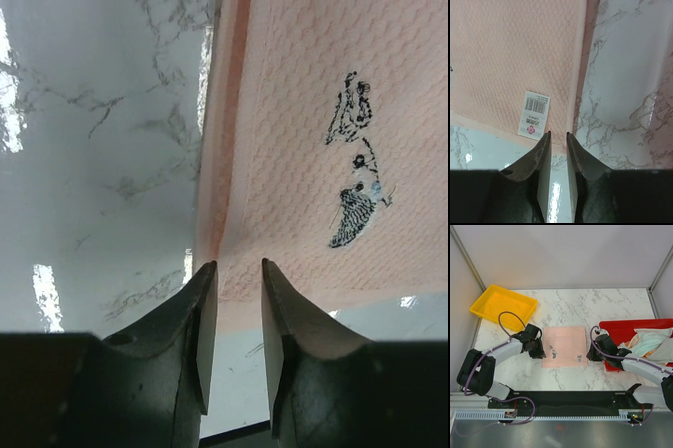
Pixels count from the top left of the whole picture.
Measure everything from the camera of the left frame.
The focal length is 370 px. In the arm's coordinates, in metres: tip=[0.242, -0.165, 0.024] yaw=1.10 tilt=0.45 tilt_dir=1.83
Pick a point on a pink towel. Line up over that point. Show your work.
Pink towel: at (330, 140)
Spot straight below the gripper: (228, 254)
Error right in the image ≈ 0.043 m
Error up in the image ≈ 0.046 m
Image right, in the arm's axes = (cos(yaw), sin(yaw)) = (cos(1.10), sin(1.10)) = (0.454, 0.891)
Image up, in the arm's axes = (-sin(yaw), cos(yaw)) = (-0.891, 0.454)
Move = error right × image right + error up × image up = 0.043 × (0.454, 0.891) + 0.046 × (-0.891, 0.454) = (-0.021, 0.059) m
Target = tip + move = (0.242, -0.165) + (-0.021, 0.059) = (0.221, -0.106) m
Distance to move = √((-0.021)² + 0.059²) = 0.063 m
Lined up already (within 0.02 m)? 0.063 ≥ 0.02, so no
